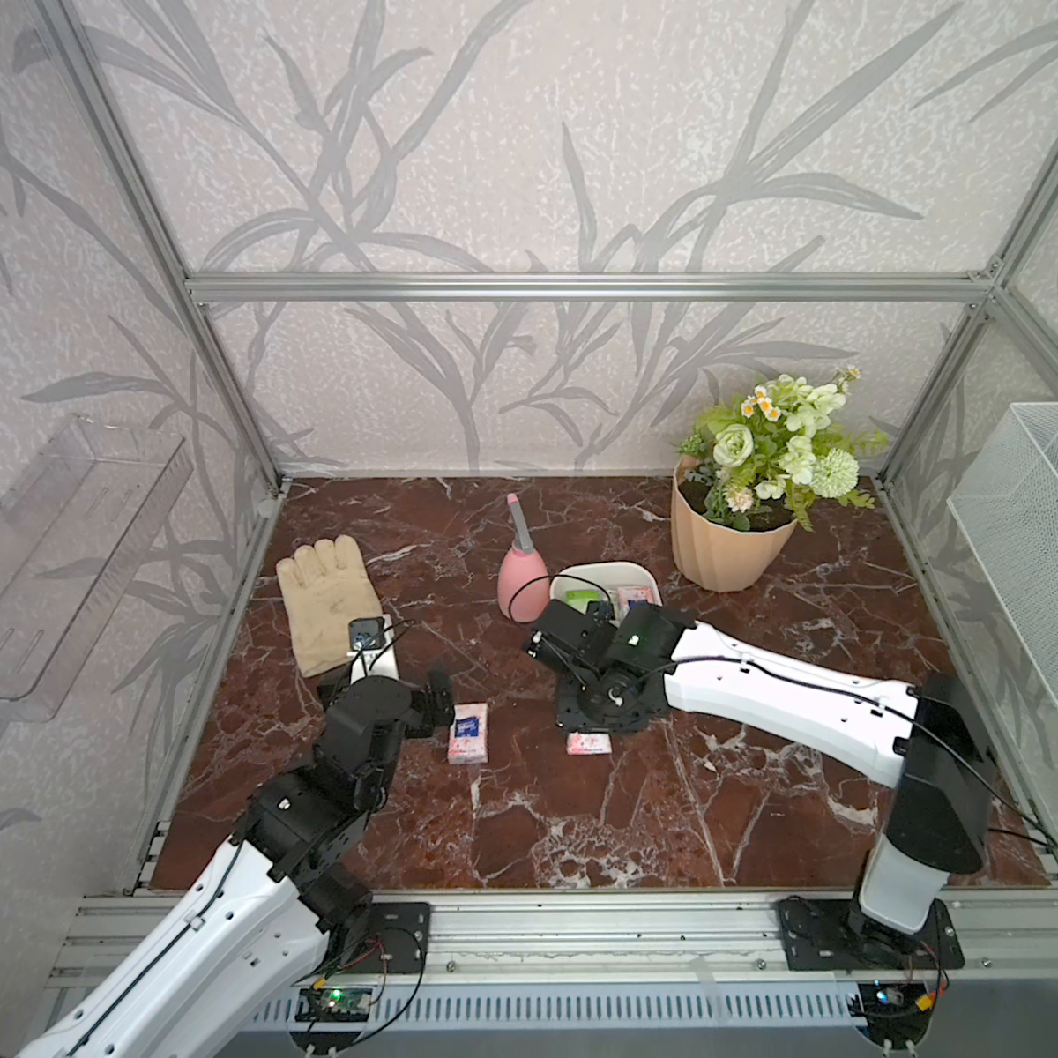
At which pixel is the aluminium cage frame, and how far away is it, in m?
(522, 943), 0.757 m
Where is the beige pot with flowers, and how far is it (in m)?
(731, 526), 0.924 m
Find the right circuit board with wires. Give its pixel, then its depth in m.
(893, 1013), 0.723 m
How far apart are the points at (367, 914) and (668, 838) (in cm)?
37.1
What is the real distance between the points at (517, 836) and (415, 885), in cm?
13.5
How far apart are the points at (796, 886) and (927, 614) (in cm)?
49.4
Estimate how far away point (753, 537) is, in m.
0.930
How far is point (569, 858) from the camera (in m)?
0.811
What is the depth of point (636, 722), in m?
0.704
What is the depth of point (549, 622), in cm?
61.5
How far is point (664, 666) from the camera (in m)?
0.526
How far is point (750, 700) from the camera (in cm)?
50.0
